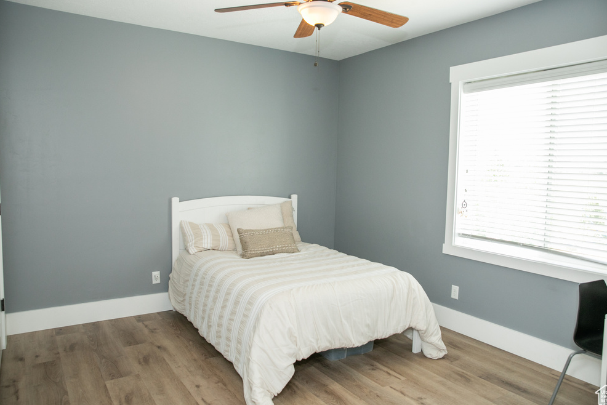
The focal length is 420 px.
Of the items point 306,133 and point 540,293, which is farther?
point 306,133

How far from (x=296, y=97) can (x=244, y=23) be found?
1.15m

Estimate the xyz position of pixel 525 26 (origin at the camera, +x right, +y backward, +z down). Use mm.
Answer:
(1593, -3029, -1266)

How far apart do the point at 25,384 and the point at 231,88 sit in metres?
2.91

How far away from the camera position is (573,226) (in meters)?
2.86

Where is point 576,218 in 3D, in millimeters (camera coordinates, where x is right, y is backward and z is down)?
(1838, -2842, 106)

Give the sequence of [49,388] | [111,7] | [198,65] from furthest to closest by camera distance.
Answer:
[198,65]
[111,7]
[49,388]

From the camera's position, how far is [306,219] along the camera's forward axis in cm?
478

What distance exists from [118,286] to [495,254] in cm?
317

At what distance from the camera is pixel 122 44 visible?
11.9 feet

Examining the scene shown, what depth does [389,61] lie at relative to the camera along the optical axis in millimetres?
4152

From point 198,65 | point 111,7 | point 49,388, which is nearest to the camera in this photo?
point 49,388

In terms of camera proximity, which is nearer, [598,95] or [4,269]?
[598,95]

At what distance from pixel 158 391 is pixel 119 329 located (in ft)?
3.74

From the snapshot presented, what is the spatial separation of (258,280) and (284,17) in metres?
2.10

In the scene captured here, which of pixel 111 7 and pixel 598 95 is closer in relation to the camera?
pixel 598 95

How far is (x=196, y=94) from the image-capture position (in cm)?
400

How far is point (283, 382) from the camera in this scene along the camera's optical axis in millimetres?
2446

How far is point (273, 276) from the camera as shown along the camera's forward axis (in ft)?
9.64

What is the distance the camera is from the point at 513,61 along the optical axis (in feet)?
10.1

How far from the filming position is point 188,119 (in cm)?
398

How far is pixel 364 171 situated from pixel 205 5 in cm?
224

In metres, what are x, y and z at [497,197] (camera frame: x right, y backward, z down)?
(1.52, -3.33, -0.04)
